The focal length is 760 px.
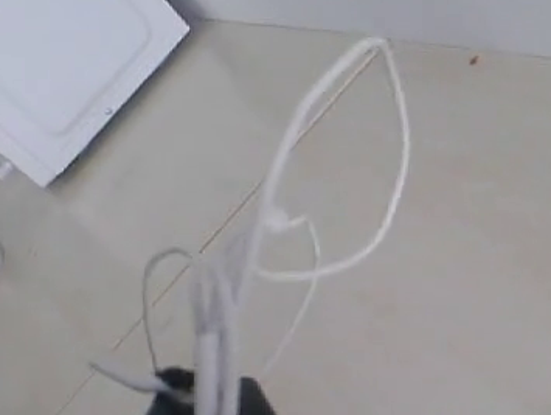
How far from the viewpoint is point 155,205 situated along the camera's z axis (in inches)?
31.43

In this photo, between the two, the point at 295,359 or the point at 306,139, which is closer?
the point at 295,359

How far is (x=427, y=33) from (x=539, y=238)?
0.255m

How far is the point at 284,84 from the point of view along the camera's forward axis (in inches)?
31.04

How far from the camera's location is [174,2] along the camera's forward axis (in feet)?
3.535

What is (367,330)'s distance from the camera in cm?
49.8

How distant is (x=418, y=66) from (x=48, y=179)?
55.0 centimetres

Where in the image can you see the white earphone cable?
(214, 331)

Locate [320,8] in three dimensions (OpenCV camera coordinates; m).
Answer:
(0.043, -0.196, 0.769)

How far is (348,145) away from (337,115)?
4.9cm

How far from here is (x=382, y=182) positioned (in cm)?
58.8

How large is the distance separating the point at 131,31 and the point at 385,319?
652 millimetres

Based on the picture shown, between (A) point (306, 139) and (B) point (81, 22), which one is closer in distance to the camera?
(A) point (306, 139)

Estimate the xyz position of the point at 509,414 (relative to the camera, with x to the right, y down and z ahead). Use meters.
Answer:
(0.117, 0.104, 0.401)

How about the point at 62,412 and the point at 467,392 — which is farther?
the point at 62,412

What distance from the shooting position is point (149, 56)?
3.379 feet

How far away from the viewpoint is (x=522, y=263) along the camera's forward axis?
0.460 metres

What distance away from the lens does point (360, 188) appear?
59.8 centimetres
